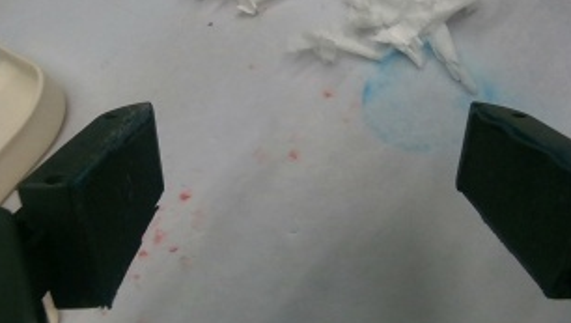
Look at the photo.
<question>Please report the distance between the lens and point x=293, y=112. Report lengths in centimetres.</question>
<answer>about 16.3 cm</answer>
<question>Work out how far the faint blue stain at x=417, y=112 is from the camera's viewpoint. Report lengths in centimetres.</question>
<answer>about 14.6 cm</answer>
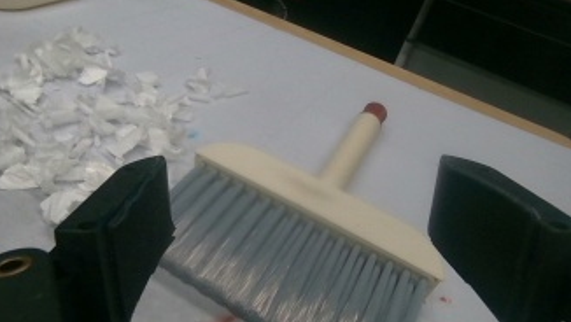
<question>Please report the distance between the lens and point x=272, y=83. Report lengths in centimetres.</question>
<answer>about 38.5 cm</answer>
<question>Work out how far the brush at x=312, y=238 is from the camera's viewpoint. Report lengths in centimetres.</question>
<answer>about 21.6 cm</answer>
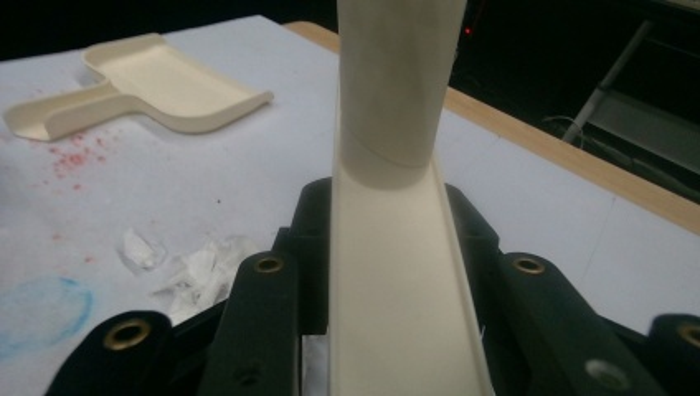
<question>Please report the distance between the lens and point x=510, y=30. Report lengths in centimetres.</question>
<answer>about 163.3 cm</answer>
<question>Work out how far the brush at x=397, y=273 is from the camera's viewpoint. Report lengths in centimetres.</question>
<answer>about 7.6 cm</answer>
